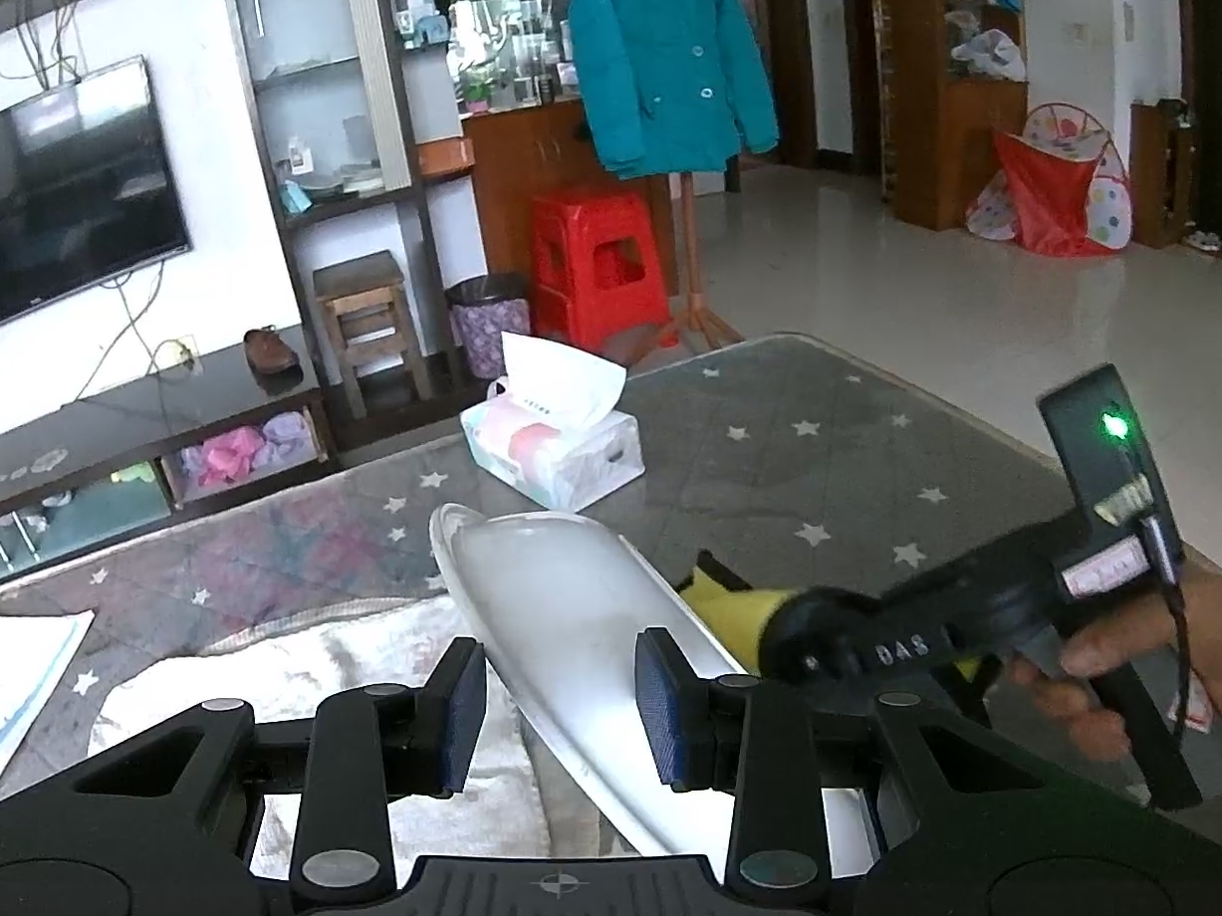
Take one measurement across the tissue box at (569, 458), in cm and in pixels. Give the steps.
True span ≈ 13.5 cm
Endpoints: (468, 445), (643, 468)
Span in pixels = √((643 - 468)² + (468 - 445)²) = 177 px
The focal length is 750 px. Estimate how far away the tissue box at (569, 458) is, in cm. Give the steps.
Distance from the camera = focal length × true span / span in pixels = 750 × 13.5 / 177 = 57.2 cm
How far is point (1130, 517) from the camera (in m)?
0.189
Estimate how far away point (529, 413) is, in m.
0.549
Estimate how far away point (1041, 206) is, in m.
2.775
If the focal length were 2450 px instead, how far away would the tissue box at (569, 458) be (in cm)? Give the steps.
Distance from the camera = focal length × true span / span in pixels = 2450 × 13.5 / 177 = 186.9 cm
